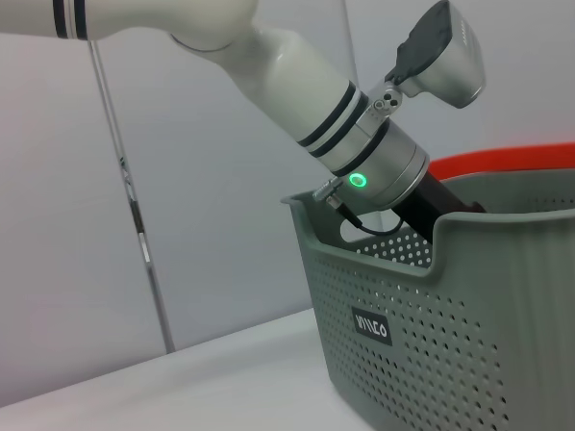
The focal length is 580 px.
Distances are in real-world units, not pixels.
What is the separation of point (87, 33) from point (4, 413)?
0.527m

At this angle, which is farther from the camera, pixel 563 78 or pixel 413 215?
pixel 563 78

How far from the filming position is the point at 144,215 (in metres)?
0.804

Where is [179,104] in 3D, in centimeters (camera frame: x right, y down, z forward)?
(-14.8, -15.2, 80.4)

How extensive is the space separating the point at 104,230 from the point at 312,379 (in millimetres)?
353

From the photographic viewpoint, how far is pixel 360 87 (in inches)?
34.60

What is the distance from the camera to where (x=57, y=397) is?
2.410 ft

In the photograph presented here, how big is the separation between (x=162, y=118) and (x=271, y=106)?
15.40 inches

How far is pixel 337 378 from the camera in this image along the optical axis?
0.555 m

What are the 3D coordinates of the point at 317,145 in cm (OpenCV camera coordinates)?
(2.3, -5.4, 45.0)

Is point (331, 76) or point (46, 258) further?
point (46, 258)

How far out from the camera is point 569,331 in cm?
27.9

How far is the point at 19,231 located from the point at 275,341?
357 mm

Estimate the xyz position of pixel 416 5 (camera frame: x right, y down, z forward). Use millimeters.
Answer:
(161, -261, 727)

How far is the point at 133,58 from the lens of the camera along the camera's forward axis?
780mm

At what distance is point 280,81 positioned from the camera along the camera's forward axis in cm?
43.1

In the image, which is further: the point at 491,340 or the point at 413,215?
the point at 413,215

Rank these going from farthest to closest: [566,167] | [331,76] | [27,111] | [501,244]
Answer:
[27,111] → [566,167] → [331,76] → [501,244]

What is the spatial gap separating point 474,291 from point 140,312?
0.592 m

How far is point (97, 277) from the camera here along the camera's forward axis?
2.598 ft

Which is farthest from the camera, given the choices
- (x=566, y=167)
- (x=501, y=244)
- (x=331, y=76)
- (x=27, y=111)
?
(x=27, y=111)

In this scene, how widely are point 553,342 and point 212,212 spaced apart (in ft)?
1.974

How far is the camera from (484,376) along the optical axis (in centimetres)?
33.1
